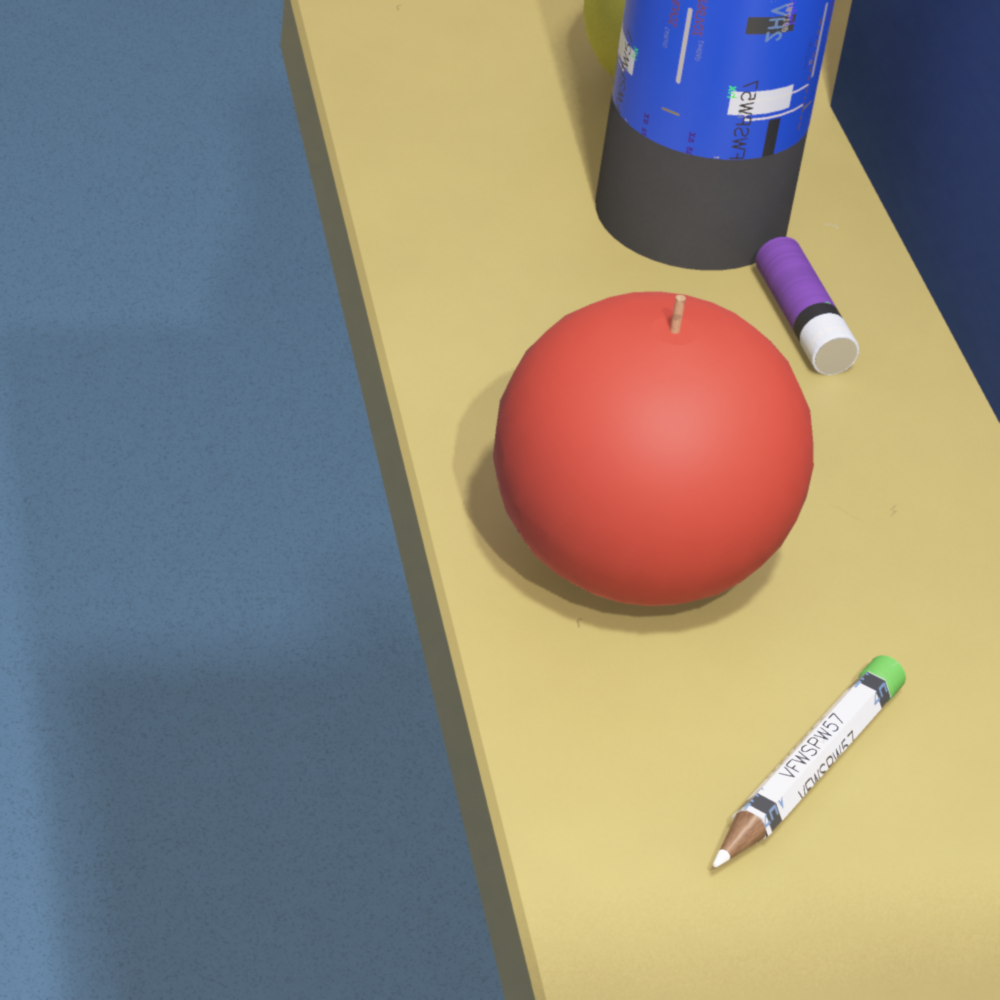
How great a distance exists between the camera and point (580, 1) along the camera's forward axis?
3.434 ft

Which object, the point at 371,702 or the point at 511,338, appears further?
the point at 371,702

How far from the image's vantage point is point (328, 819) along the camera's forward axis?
1.944 m

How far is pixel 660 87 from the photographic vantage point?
2.951 ft

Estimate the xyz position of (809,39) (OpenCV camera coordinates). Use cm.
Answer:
(8.9, -13.2, 89.2)

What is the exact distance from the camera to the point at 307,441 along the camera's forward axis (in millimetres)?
2231

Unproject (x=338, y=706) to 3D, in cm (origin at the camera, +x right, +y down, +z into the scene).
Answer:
(-10.5, 13.5, 202.3)

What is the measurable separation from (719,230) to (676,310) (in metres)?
0.157

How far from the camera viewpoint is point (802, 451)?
30.82 inches

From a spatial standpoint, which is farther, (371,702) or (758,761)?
(371,702)

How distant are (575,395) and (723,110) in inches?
6.32

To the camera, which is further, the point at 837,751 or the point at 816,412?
the point at 816,412

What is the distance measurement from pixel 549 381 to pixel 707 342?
41mm

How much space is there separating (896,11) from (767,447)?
23.2 cm

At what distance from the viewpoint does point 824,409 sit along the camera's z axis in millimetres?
886

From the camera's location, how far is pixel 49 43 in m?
2.601

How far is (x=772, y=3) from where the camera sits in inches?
34.45
